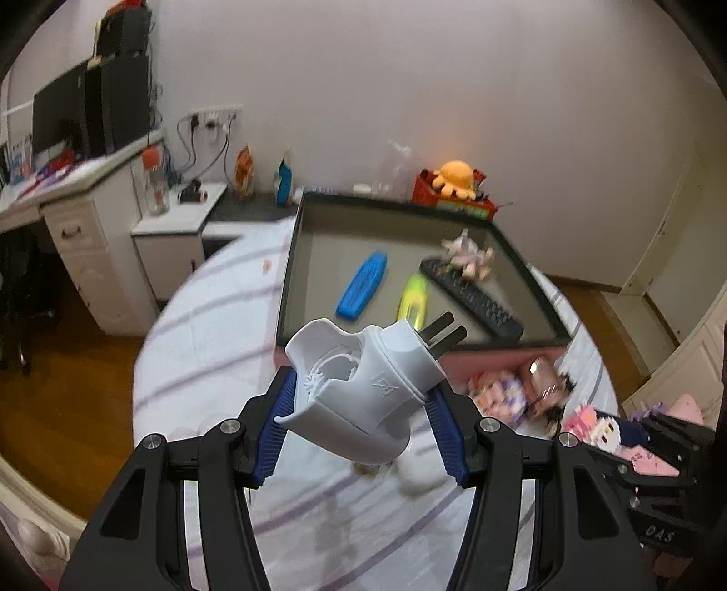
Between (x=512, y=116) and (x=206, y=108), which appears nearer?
(x=206, y=108)

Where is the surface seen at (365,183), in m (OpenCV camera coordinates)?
(0.038, -0.509, 1.158)

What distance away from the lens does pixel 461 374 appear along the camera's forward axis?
226 millimetres

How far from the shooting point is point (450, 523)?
0.478 ft

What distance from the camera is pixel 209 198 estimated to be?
950 millimetres

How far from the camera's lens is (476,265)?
0.316m

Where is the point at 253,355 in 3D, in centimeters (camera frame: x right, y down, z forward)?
(-8.8, 4.8, 22.4)

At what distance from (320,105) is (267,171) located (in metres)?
0.359

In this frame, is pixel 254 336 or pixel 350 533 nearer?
pixel 350 533

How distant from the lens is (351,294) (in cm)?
27.5

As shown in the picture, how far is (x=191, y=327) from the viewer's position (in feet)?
0.753

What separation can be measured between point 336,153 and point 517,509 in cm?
120.8

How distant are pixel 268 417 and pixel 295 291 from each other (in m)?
0.209

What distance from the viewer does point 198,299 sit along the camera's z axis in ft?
0.835

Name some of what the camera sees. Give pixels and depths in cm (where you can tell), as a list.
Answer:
- round table (191, 345): 21.6 cm
- large open box (291, 272)
- yellow marker (411, 298): 27.8 cm
- white plug adapter (364, 386): 8.8 cm
- small pale figurine (468, 254): 33.0 cm
- black remote (473, 302): 29.2 cm

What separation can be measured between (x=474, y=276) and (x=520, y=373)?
0.128m

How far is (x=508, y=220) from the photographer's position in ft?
4.454

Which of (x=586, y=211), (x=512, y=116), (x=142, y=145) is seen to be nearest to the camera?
(x=142, y=145)
